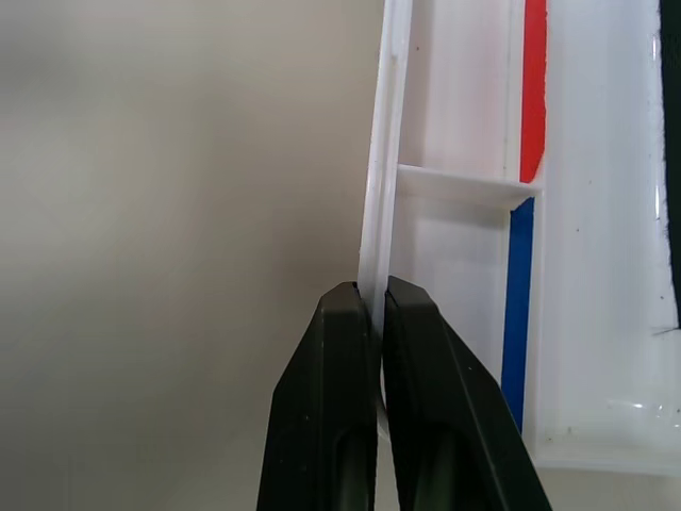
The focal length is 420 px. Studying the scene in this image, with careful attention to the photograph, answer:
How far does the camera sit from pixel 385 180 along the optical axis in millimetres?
89

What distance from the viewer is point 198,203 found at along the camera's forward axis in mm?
116

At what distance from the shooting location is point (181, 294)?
11.0 centimetres

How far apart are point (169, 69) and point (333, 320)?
9.8 cm

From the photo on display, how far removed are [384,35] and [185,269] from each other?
7.6 centimetres

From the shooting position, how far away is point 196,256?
113mm

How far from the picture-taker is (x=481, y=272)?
0.115m

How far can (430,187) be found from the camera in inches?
4.51

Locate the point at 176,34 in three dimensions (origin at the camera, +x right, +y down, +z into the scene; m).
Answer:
(-0.048, -0.067, 0.126)

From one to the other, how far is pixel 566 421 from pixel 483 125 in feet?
0.279

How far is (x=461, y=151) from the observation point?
0.395 feet

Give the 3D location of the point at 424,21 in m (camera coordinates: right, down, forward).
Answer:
(0.027, -0.070, 0.125)

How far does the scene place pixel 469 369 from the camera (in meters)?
0.068

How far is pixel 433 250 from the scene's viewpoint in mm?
116

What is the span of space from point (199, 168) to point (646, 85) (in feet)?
0.444

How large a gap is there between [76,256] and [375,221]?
8.2cm

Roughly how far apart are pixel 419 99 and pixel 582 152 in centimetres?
5.0

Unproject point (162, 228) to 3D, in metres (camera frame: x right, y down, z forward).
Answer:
(-0.047, -0.007, 0.114)
